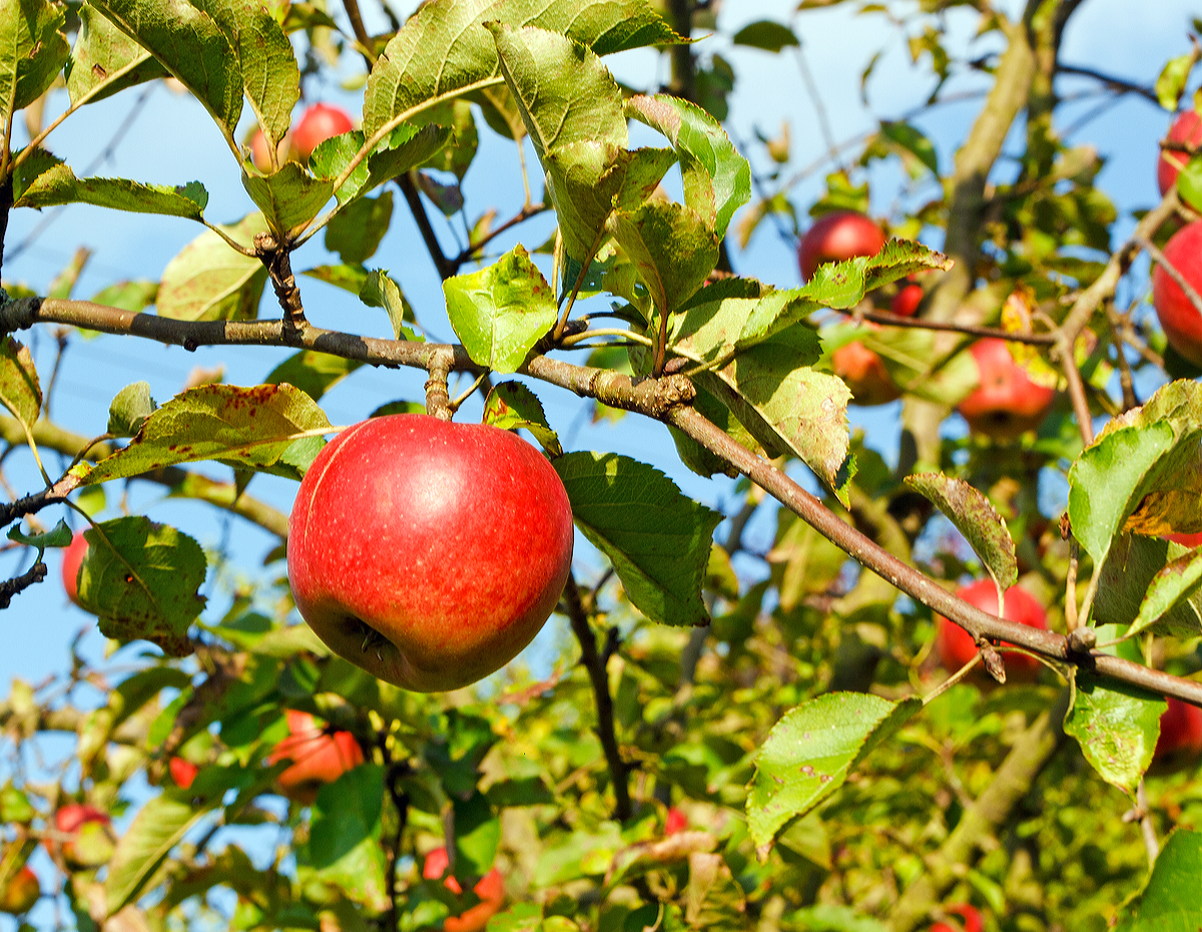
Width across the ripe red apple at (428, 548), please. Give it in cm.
7.7 centimetres
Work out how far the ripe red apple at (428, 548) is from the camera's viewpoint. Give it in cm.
39.3 centimetres
